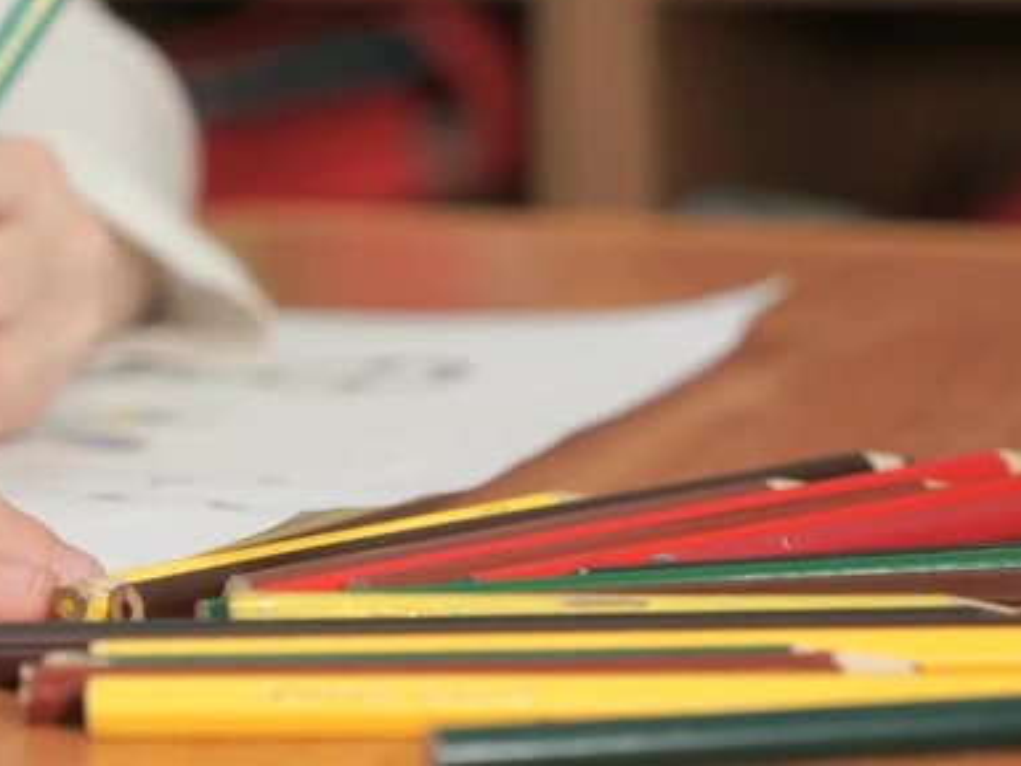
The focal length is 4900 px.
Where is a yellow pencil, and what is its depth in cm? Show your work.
Location: (566, 602)
Edges: (226, 608), (1006, 608)
Apparent span = 1006 - 226 = 780 px
Physical span ≈ 11.2 cm
Depth = focal length · physical span / apparent span = 4900 · 11.2 / 780 = 70.4 cm
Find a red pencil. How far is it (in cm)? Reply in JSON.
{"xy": [629, 523], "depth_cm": 75.2}
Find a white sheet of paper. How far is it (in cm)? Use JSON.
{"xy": [338, 417], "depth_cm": 89.8}
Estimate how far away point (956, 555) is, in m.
0.72
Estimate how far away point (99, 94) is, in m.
1.05
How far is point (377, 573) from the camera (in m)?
0.72
